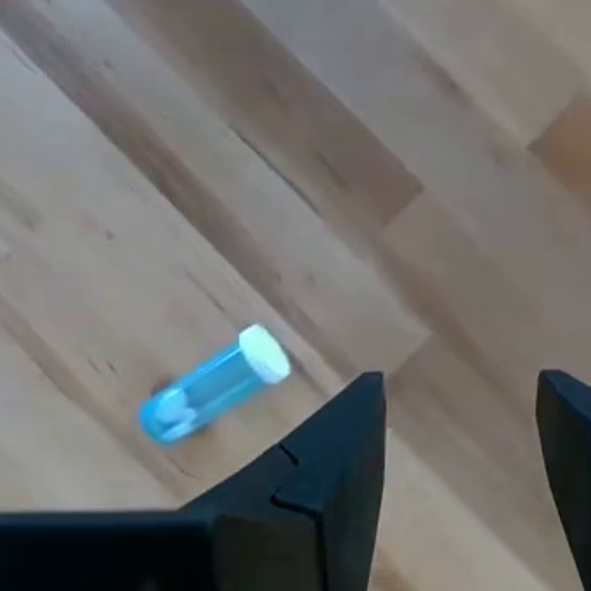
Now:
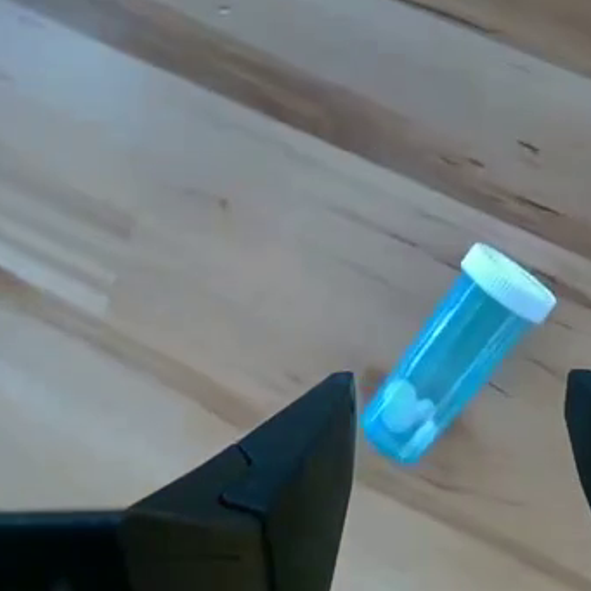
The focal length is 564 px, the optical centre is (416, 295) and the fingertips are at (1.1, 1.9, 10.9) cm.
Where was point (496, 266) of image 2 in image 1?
[262, 342]
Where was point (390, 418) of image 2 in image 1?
[162, 412]
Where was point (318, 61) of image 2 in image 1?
[209, 178]
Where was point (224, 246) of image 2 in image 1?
[98, 263]
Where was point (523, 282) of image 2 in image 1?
[273, 357]
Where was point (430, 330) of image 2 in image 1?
[209, 364]
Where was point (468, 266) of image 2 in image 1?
[243, 335]
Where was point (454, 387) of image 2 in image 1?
[209, 405]
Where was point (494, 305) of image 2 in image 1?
[248, 366]
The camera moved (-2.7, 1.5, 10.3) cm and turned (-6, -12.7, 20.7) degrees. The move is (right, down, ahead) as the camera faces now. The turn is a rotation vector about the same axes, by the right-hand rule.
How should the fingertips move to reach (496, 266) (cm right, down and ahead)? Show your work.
Match in image 1: (262, 342)
Lens distortion: small
Without the rotation = (262, 342) rotated by (6, 12.7, -20.7) degrees = (404, 311)
Parallax in x = 404 − 496 = -92 px
Pixels from centre = 404 − 416 = -12 px
Depth = (focal length × move right − pixels from centre × move ahead) ÷ parallax = (564 × (-2.7) − (-12) × 10.3) ÷ (-92) = (-1522.8 − (-123.6)) ÷ (-92) = -1399.2 ÷ (-92) = 15.2 cm
Right of the camera = (x − centre x) × depth ÷ focal length = (496 − 416) × 15.2 ÷ 564 = 2.2 cm
Down from the camera = (y − centre y) × depth ÷ focal length = (266 − 295) × 15.2 ÷ 564 = -0.8 cm
From the fingertips = (right, down, depth) − fingertips = (2.2, -0.8, 15.2) − (1.1, 1.9, 10.9) = (1.1, -2.7, 4.3) cm
Would the fingertips close on that exact spot? no
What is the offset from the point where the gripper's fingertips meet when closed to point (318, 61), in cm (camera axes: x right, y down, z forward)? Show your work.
Match in image 1: (209, 178)
Lens distortion: small
Without the rotation = (209, 178) rotated by (6, 12.7, -20.7) degrees = (301, 182)
Parallax in y = 182 − 61 = 121 px
Pixels from centre = 182 − 295 = -113 px
Depth = (focal length × move down − pixels from centre × move ahead) ÷ parallax = (564 × 1.5 − (-113) × 10.3) ÷ 121 = (846 − (-1163.9)) ÷ 121 = 2009.9 ÷ 121 = 16.6 cm
Right of the camera = (x − centre x) × depth ÷ focal length = (318 − 416) × 16.6 ÷ 564 = -2.9 cm
Down from the camera = (y − centre y) × depth ÷ focal length = (61 − 295) × 16.6 ÷ 564 = -6.9 cm
From the fingertips = (right, down, depth) − fingertips = (-2.9, -6.9, 16.6) − (1.1, 1.9, 10.9) = (-4.0, -8.8, 5.7) cm
Would the fingertips close on that exact spot? no
